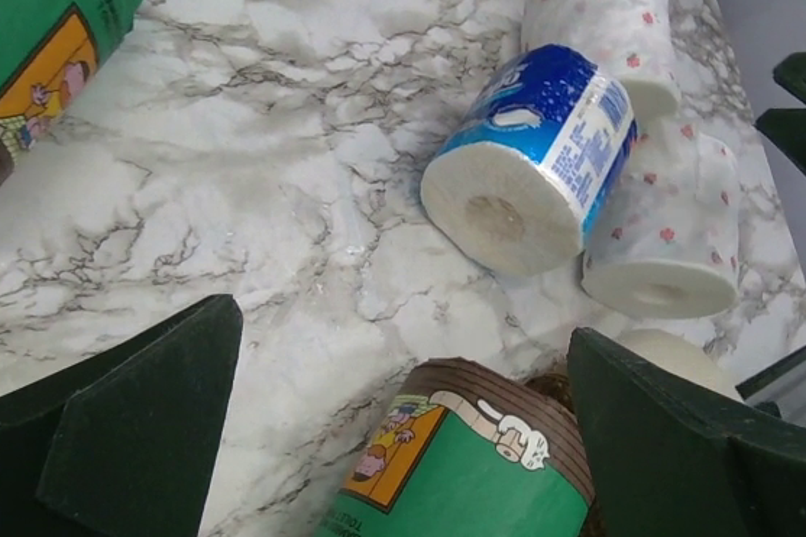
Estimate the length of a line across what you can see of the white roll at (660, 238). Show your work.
True span: about 15.4 cm
Opposite edges: (658, 317), (665, 121)
Span in pixels = sqrt((665 - 658)^2 + (317 - 121)^2) = 196 px
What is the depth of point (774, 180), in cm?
70.5
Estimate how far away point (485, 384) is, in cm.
27.7
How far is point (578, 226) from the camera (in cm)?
32.2
